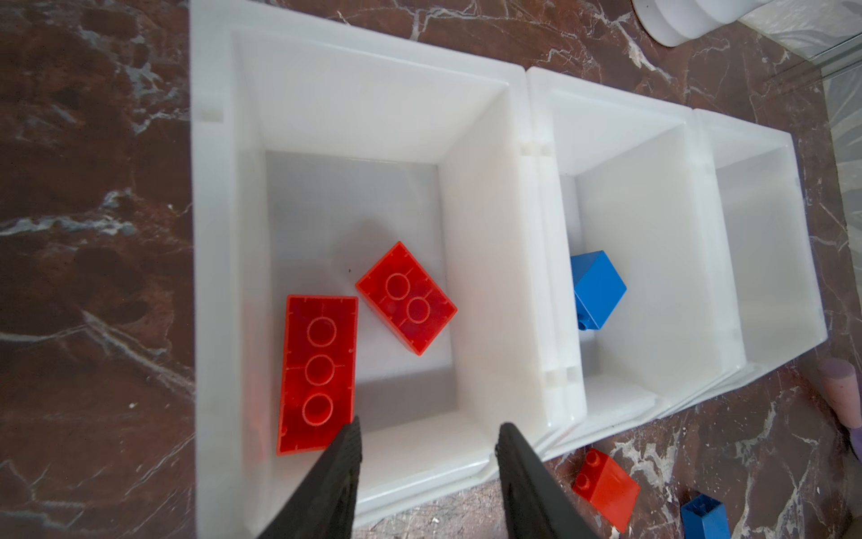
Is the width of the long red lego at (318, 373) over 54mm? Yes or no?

No.

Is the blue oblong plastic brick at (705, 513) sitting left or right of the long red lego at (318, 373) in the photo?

Right.

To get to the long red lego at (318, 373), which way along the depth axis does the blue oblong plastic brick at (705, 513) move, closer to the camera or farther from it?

Closer.

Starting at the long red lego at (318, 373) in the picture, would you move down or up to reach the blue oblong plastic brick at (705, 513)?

Down.

